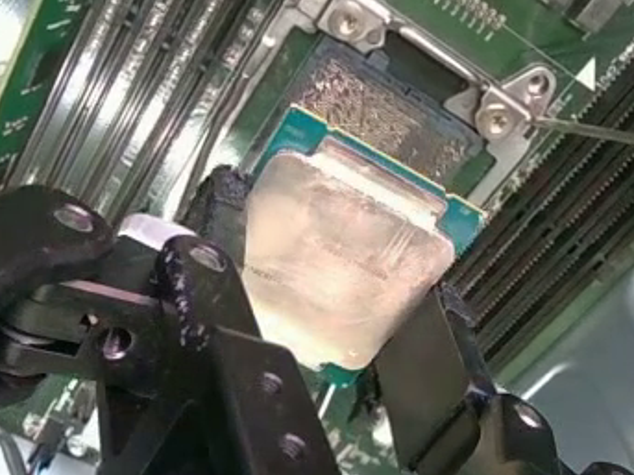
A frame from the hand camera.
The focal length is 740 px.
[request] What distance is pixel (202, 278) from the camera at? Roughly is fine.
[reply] 0.11 m
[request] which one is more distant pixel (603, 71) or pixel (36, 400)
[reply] Pixel (36, 400)
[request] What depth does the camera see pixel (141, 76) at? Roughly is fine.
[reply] 0.19 m
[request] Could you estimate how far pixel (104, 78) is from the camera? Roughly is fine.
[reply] 0.19 m
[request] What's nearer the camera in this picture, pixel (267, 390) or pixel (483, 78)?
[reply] Pixel (267, 390)
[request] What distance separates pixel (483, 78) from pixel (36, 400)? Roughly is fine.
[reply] 0.17 m
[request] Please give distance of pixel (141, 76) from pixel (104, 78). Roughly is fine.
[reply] 0.01 m
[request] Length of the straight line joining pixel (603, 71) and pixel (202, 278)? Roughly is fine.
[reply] 0.13 m
